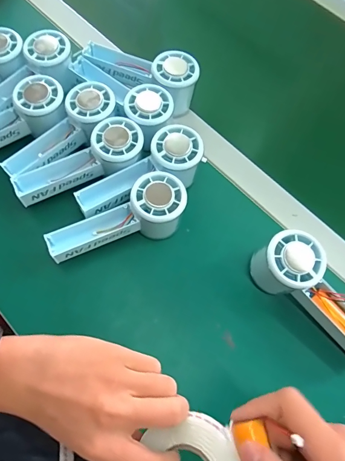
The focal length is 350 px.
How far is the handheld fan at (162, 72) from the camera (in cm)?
45.3
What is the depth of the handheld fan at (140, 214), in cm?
38.2
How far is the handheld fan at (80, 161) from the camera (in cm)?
40.2
